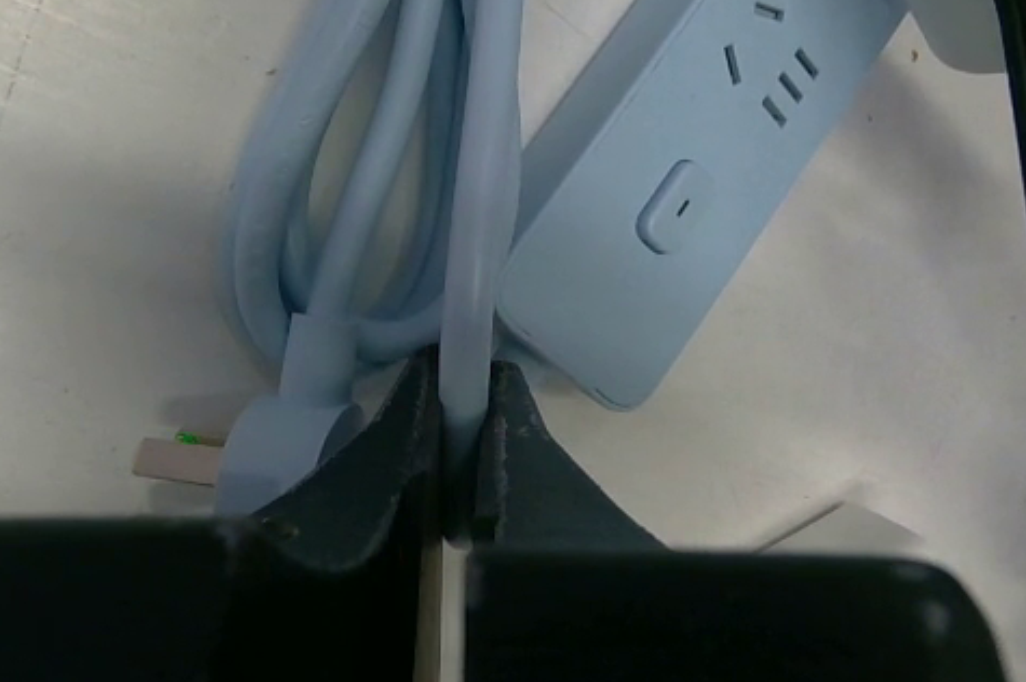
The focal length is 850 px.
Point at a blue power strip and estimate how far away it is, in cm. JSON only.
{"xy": [687, 130], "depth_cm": 16.0}
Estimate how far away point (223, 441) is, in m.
0.15
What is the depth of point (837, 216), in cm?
22.3
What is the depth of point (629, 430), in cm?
20.2
